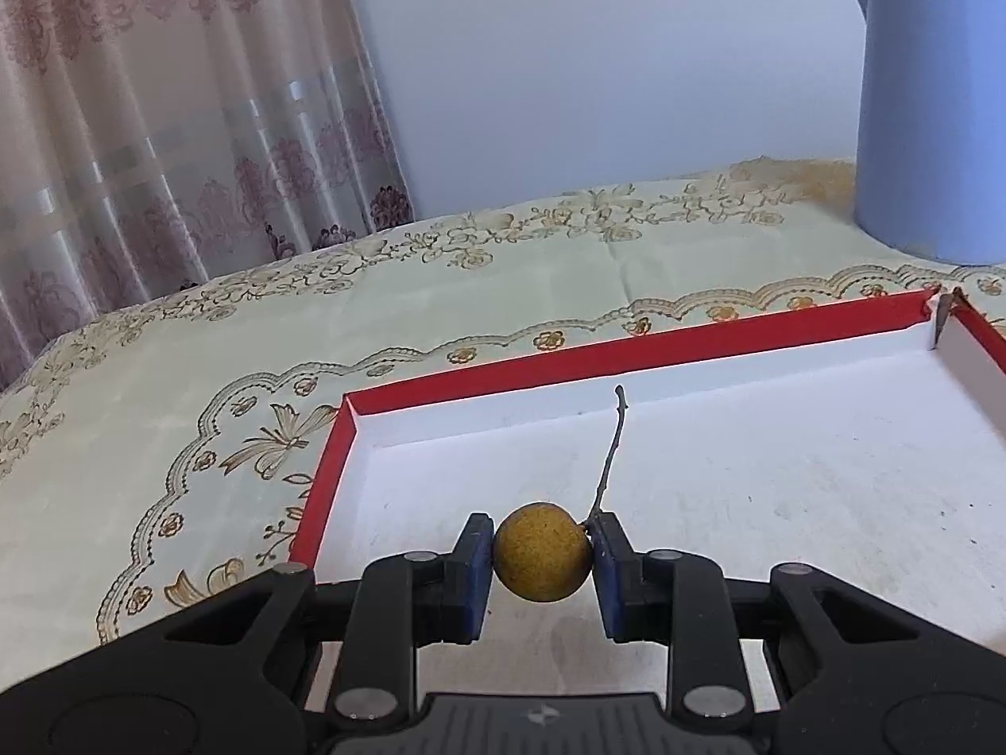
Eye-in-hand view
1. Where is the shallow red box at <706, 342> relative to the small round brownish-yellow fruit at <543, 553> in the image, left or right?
right
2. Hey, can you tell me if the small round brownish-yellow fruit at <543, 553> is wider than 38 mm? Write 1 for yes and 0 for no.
0
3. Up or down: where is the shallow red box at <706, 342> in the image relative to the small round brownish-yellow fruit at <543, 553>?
up
